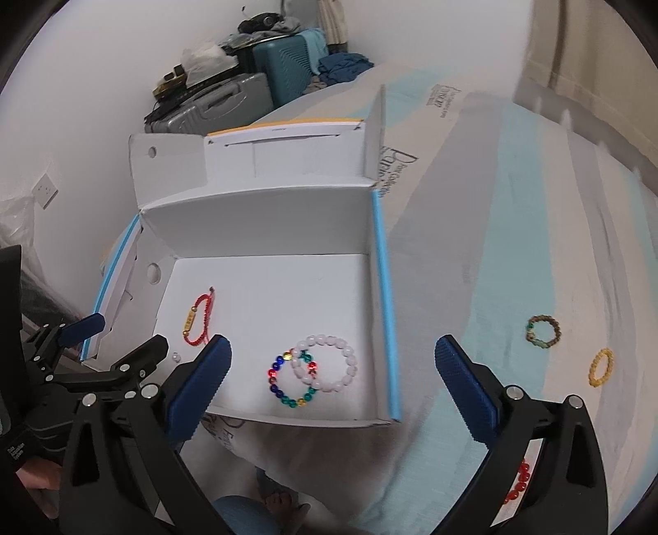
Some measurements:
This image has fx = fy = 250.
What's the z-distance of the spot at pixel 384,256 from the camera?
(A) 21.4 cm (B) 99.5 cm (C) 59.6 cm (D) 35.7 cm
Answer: A
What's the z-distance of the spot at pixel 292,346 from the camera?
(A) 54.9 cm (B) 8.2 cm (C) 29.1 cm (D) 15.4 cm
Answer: C
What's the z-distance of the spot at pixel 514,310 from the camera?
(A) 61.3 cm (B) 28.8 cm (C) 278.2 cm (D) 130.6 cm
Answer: B
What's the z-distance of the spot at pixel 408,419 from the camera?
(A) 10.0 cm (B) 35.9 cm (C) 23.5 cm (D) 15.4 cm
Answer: C
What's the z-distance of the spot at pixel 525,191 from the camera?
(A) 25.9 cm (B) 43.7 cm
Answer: B
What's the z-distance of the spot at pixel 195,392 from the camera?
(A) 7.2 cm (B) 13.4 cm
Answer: A
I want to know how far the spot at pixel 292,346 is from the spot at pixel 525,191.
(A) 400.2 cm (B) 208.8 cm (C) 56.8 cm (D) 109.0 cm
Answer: C
